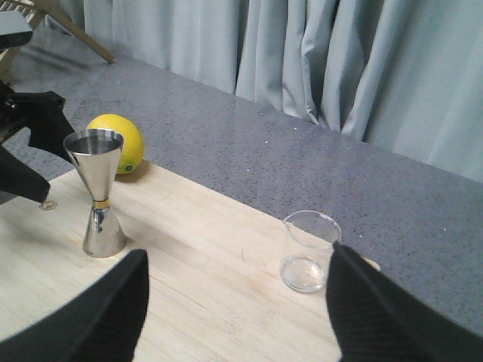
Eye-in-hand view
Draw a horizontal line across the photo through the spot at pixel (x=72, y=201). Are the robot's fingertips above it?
no
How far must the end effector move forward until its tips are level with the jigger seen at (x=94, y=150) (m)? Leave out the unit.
0.203
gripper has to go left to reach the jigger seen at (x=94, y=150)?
yes
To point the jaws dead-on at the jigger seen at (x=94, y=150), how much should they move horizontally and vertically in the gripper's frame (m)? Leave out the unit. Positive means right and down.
[-0.124, 0.021]
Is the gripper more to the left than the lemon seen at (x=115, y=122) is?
no
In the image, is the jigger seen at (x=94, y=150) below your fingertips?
no
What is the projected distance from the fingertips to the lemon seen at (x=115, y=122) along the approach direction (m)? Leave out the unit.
0.347
